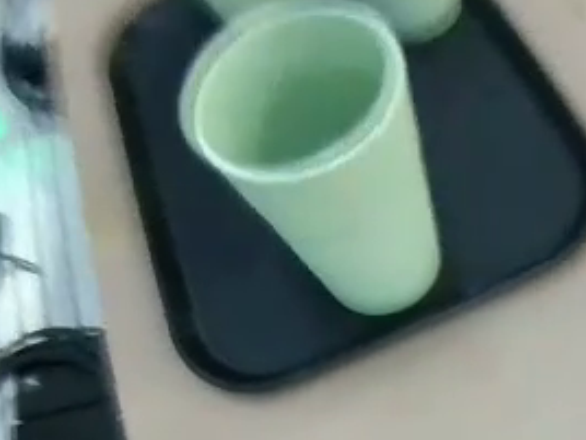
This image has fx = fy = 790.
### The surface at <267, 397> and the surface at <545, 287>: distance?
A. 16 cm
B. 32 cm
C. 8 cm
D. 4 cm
A

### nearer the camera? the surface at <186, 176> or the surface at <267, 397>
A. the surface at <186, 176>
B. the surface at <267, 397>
B

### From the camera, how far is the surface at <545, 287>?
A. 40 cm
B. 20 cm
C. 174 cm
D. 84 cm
A

